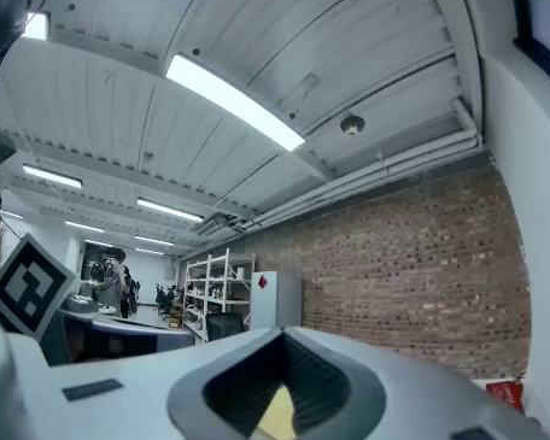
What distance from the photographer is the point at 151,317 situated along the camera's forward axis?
437.2 cm

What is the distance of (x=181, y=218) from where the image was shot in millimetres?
4171

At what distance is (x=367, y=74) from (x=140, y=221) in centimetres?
540.2

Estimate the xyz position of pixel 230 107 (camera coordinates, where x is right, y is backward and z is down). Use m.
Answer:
(-0.327, -1.238, -0.827)

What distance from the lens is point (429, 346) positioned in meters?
1.121

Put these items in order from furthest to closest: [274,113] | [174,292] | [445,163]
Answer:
[174,292] → [445,163] → [274,113]

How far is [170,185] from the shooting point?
274.3 cm

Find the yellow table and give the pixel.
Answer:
[275,415]

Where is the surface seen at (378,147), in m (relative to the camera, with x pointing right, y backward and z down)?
(1.170, -1.870, -0.854)

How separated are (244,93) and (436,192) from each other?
6.533 feet

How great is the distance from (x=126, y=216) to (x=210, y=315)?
347.3cm

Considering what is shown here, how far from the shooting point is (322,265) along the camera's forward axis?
2.340 m

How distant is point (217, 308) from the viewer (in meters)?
3.530

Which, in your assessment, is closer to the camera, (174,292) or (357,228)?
(357,228)

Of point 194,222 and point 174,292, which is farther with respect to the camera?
point 174,292

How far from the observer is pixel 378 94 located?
1324 millimetres

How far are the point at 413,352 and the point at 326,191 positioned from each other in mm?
2030

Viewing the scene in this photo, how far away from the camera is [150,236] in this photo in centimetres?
480.6
